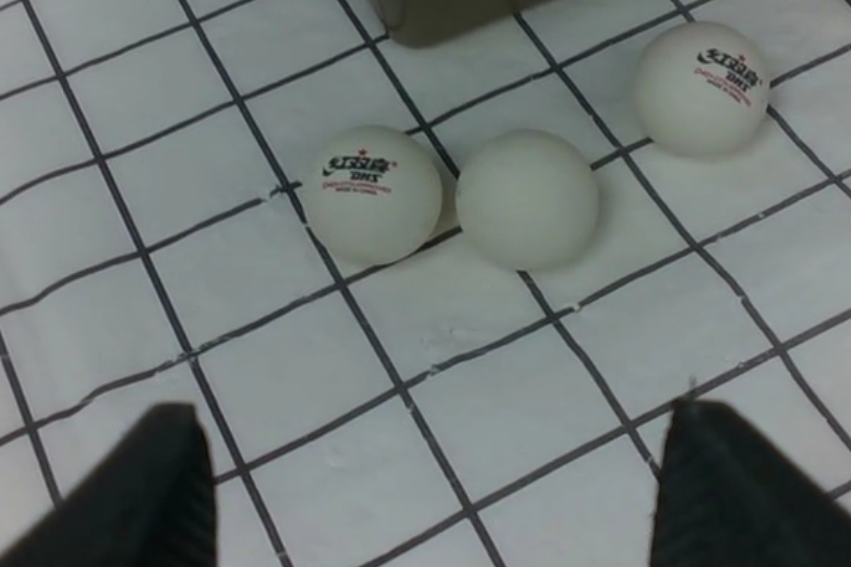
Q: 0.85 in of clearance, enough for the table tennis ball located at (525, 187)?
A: No.
